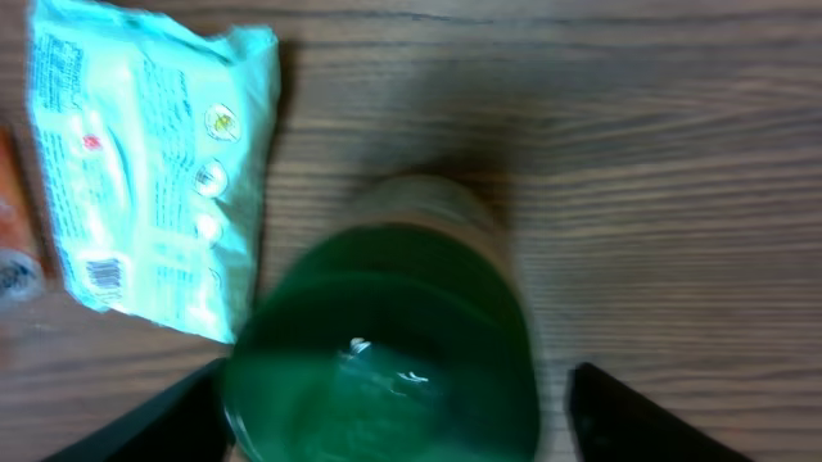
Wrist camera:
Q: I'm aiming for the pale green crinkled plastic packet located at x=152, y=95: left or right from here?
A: left
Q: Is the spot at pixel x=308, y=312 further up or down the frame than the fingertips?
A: Up
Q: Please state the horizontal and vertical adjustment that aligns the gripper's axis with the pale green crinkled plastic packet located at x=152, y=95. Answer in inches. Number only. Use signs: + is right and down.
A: -3.0, -2.2
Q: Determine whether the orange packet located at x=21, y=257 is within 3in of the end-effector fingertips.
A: Nope
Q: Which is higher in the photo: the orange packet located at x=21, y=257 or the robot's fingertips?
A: The orange packet located at x=21, y=257
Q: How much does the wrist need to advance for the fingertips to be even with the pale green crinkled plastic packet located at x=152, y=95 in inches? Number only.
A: 2.3
